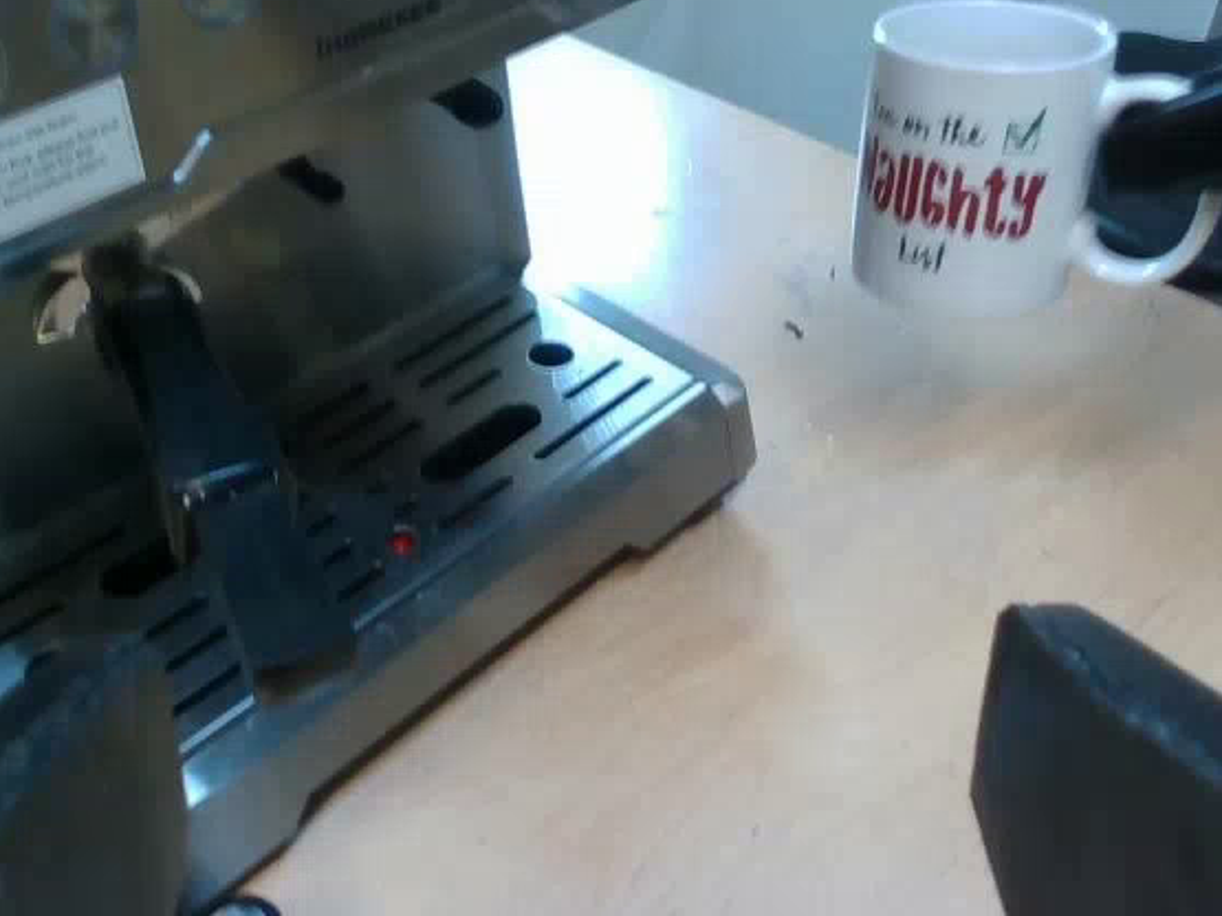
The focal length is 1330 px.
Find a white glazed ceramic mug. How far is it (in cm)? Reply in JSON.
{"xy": [994, 91], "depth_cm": 43.0}
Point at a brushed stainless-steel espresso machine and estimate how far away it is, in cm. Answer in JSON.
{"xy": [197, 371], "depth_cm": 30.0}
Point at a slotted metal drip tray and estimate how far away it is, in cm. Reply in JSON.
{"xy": [421, 443], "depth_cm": 49.5}
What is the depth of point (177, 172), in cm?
29.6
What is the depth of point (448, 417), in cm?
50.6
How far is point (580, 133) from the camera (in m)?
0.78
